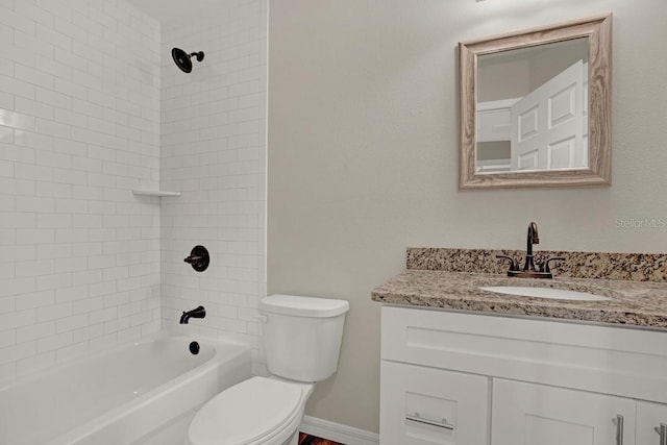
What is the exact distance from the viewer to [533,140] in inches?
59.5

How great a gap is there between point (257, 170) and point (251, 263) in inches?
21.0

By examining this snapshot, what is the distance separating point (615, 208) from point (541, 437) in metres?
0.93

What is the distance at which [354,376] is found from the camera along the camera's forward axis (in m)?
1.84

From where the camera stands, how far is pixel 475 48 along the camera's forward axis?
62.1 inches

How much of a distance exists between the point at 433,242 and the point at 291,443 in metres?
1.10

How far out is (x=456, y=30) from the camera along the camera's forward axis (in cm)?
163

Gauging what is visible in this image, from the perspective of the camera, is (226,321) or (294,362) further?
(226,321)

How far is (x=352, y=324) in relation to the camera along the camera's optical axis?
6.03 feet

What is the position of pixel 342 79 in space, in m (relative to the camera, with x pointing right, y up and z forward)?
(0.05, 0.73, 1.86)

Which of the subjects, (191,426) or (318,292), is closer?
(191,426)

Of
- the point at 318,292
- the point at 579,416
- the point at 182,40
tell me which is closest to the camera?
the point at 579,416

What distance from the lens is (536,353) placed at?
3.27 ft

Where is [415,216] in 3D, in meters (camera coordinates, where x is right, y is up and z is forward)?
(0.38, 0.03, 1.71)

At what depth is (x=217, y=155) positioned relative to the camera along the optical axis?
7.20ft

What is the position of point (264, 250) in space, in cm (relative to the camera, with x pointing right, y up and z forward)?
(-39, -16, 205)

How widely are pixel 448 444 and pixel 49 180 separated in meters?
2.09

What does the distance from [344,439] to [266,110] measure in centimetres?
180

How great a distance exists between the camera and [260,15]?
206cm

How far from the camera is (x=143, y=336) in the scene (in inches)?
90.2

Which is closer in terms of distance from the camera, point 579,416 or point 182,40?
point 579,416

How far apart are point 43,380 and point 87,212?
847 millimetres

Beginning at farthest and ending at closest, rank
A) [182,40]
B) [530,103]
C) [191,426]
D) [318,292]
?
[182,40] > [318,292] > [530,103] > [191,426]
